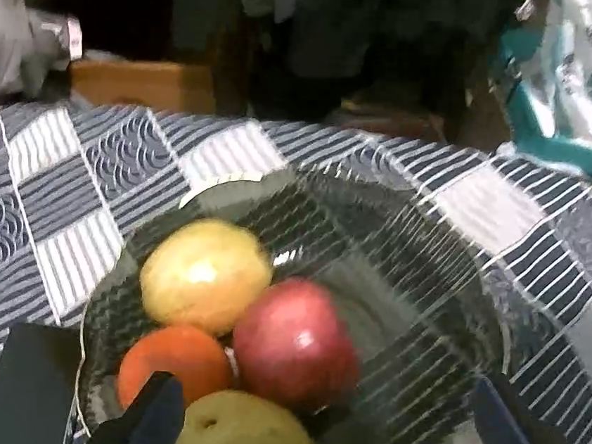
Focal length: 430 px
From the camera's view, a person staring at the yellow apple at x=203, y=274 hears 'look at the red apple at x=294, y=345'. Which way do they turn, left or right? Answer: right
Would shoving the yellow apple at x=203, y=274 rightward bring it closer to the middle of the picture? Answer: yes
